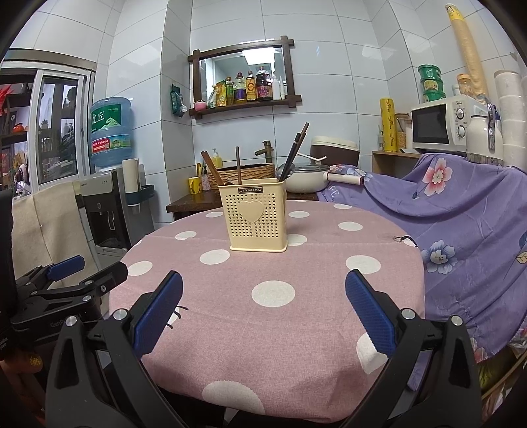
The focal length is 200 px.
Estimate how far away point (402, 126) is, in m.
0.96
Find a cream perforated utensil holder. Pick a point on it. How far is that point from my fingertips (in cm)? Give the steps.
Where the fingertips would meet: at (264, 268), depth ~ 12.9 cm
Cream perforated utensil holder: at (253, 205), depth ~ 42.2 cm
Ahead = object depth - fingertip depth = 42.2 - 12.9 = 29.3 cm
Right of the fingertips ~ -2.1 cm
Down from the fingertips ~ -5.0 cm
Total distance = sqrt(ahead**2 + right**2 + down**2) = sqrt(29.3**2 + (-2.1)**2 + (-5.0)**2) = 29.8 cm
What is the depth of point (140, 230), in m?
1.00
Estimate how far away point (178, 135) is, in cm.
114.8
